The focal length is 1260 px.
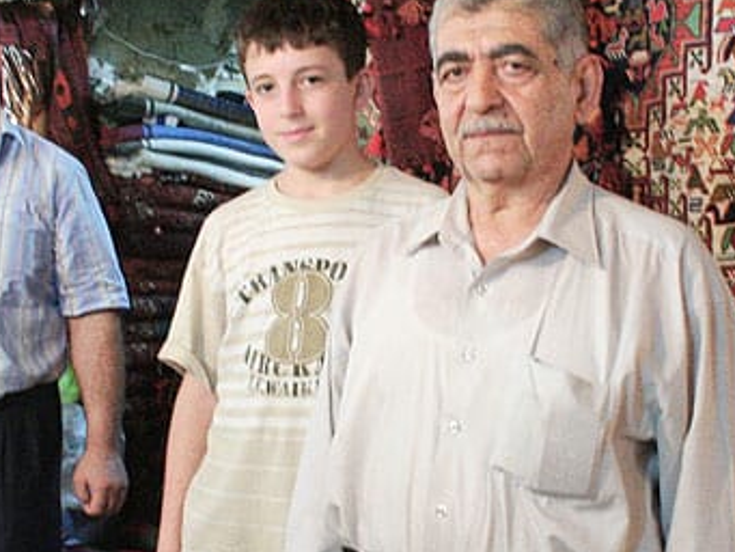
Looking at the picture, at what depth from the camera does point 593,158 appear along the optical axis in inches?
107

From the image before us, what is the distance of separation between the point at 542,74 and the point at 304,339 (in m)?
0.65

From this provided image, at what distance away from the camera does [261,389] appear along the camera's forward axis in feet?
6.36

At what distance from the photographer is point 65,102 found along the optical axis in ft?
12.8

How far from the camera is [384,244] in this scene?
1.62 metres

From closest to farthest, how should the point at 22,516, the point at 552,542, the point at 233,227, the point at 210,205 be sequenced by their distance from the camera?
the point at 552,542
the point at 233,227
the point at 22,516
the point at 210,205

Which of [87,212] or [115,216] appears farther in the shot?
[115,216]

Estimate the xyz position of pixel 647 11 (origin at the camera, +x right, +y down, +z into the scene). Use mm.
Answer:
(598, -563, 2675)

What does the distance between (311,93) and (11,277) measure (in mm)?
1031

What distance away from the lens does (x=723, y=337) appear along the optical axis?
4.59 ft

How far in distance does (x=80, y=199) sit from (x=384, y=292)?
4.50 feet

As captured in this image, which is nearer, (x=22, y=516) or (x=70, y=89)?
(x=22, y=516)

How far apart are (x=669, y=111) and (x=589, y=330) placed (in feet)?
4.49

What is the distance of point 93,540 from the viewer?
3368mm

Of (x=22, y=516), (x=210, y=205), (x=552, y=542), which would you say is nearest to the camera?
(x=552, y=542)

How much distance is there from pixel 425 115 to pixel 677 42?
2.01 feet

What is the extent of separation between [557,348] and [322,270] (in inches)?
23.6

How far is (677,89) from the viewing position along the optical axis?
8.61 ft

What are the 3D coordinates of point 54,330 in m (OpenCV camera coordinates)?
(-0.67, 0.12, 2.73)

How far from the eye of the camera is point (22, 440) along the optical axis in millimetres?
2625

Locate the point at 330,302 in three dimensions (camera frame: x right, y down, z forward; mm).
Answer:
(-54, 41, 1898)

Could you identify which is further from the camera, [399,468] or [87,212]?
[87,212]

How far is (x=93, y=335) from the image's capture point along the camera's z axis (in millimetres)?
2728
